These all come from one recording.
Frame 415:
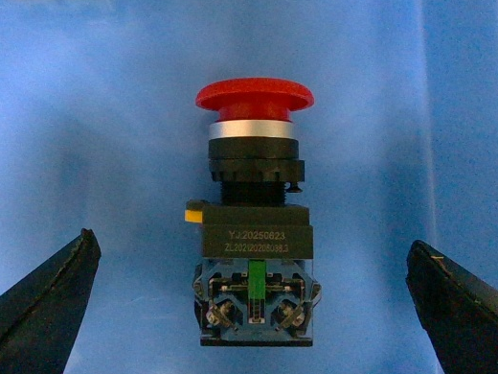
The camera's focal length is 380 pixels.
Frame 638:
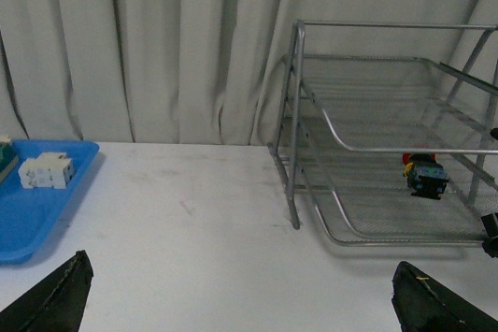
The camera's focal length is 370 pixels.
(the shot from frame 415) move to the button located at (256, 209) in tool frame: 0.3 cm right, 0.3 cm up, 0.8 cm forward.
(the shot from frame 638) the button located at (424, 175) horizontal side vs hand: Right.
